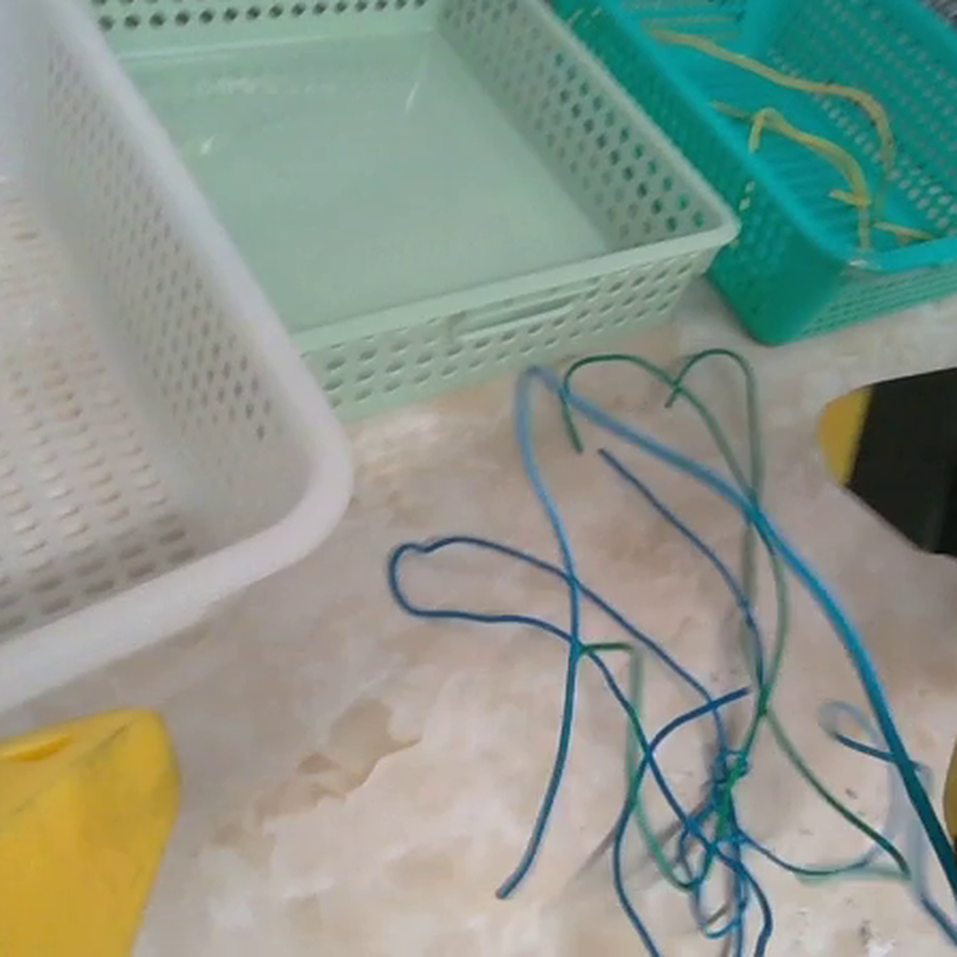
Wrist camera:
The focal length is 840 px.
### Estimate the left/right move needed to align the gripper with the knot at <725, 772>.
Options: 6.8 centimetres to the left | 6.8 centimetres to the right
6.8 centimetres to the right

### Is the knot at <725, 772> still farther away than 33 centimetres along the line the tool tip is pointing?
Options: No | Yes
No

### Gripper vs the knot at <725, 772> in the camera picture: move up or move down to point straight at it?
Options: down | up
down

